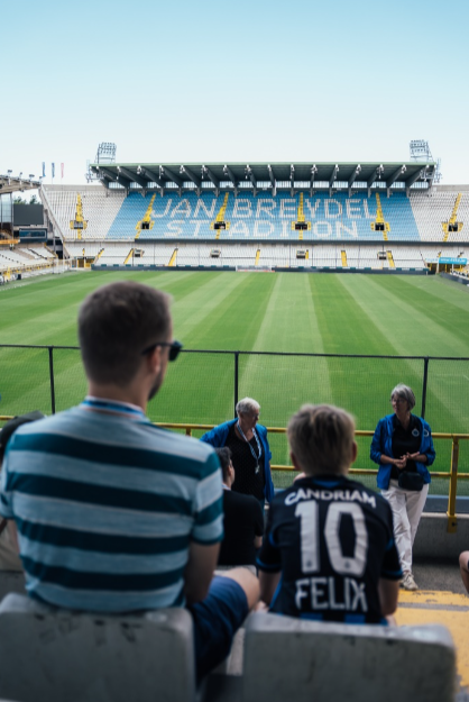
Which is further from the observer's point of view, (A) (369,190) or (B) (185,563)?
(A) (369,190)

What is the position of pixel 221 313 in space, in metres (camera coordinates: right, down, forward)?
(-0.53, -1.53, 24.34)

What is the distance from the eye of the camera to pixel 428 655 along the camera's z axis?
1.74m

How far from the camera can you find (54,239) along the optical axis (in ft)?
179

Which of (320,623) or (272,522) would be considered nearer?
(320,623)

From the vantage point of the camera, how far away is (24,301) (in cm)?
2819

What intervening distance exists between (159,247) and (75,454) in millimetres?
57523

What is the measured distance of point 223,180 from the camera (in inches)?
2544

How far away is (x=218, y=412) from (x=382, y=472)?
6.13 m

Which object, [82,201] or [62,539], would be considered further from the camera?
[82,201]

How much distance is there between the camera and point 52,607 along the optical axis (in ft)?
5.90

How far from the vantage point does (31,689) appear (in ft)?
6.08

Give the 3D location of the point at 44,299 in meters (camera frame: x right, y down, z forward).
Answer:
(-9.33, -2.53, 28.91)

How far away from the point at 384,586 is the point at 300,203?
62860mm

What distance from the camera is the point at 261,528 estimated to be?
3.54 m

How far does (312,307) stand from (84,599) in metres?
25.2

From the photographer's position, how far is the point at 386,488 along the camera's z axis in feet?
18.3

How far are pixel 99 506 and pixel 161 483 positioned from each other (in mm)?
194

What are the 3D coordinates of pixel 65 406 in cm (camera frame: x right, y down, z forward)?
(-342, 111, 1193)

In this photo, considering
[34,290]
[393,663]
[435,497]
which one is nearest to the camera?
[393,663]

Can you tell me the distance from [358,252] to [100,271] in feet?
78.8

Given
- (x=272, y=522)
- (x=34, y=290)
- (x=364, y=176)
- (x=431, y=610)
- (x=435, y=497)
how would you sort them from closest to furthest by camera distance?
1. (x=272, y=522)
2. (x=431, y=610)
3. (x=435, y=497)
4. (x=34, y=290)
5. (x=364, y=176)

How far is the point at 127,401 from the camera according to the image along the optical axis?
1822mm
